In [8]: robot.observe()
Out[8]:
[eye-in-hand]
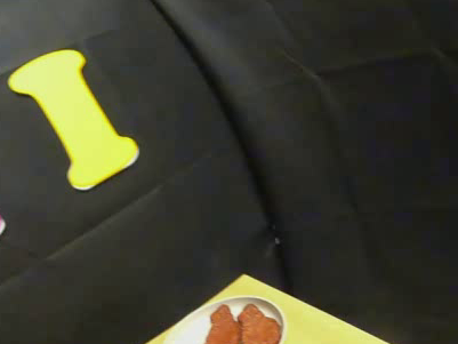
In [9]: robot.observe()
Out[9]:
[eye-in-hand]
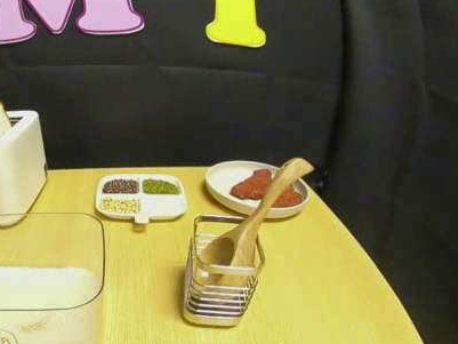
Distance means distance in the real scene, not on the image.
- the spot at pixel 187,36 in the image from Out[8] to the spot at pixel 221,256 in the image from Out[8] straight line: 619 millimeters
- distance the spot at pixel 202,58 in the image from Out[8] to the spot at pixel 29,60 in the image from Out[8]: 425 millimeters
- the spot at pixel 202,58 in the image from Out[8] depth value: 904 millimeters
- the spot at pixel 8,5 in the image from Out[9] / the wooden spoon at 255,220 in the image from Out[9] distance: 696 millimeters
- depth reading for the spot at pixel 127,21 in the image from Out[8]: 815 millimeters
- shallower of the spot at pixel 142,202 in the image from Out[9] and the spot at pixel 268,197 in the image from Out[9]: the spot at pixel 268,197 in the image from Out[9]
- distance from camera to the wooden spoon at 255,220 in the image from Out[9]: 405 millimeters
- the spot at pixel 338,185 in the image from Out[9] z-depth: 1138 millimeters
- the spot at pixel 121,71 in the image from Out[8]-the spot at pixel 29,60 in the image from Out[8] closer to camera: the spot at pixel 29,60 in the image from Out[8]
